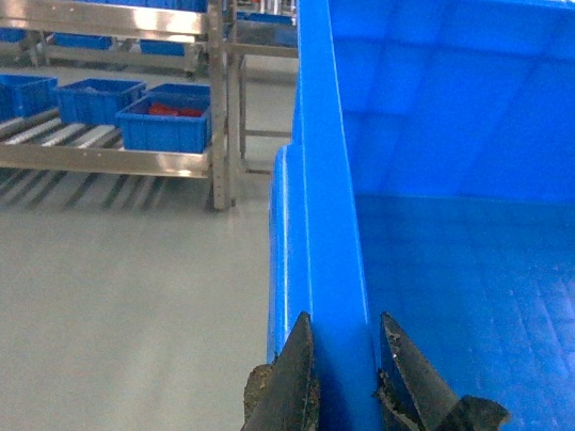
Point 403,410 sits 72 millimeters from the camera.
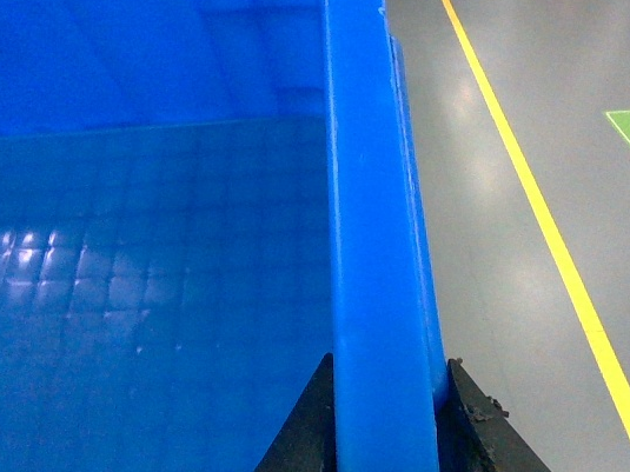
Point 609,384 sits 1165 millimeters from the camera.
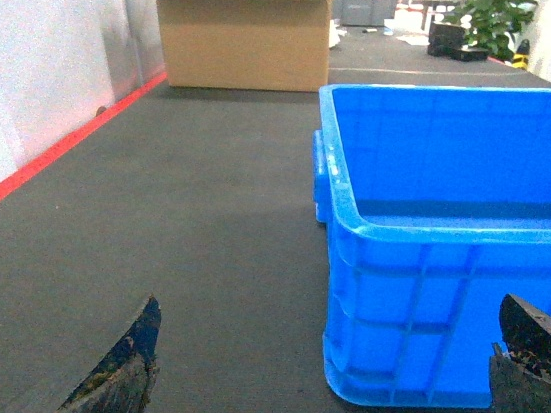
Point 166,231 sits 537 millimeters from the camera.
